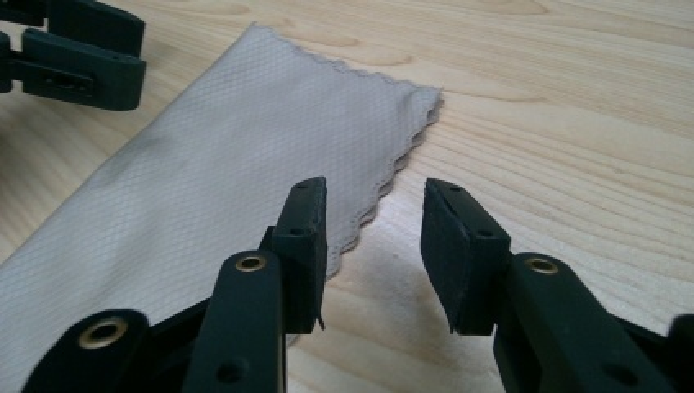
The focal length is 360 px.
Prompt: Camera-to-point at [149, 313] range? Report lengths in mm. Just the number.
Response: 131

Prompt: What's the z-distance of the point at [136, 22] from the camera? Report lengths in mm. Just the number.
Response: 187

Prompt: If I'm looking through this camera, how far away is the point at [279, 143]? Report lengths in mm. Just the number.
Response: 165

